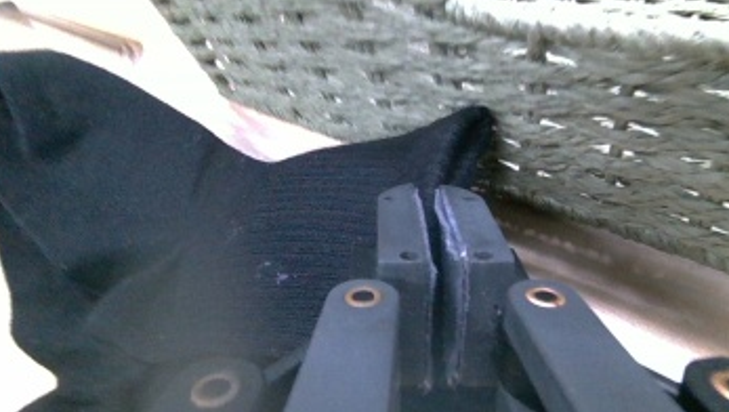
### From the camera, how far is the wicker basket wall seen at (x=612, y=101) (centimeters)?
Somewhere near 9.6 cm.

### Camera-to-point at (x=51, y=171) range (centimeters)?
Looks like 20.2 cm.

### Which one is more in the foreground, the point at (x=582, y=373) or the point at (x=446, y=255)?
Should be the point at (x=582, y=373).

### I'd like the distance from the camera to the point at (x=454, y=249). Use centimeters.
8.3 cm or so.

### When you look at this photo, can you tell me which of the two, the point at (x=314, y=74) or the point at (x=253, y=259), is positioned farther away from the camera that took it?
Looks like the point at (x=314, y=74).

### camera to the point at (x=656, y=160) distance pls
Use centimeters.
It's roughly 10.3 cm from the lens.

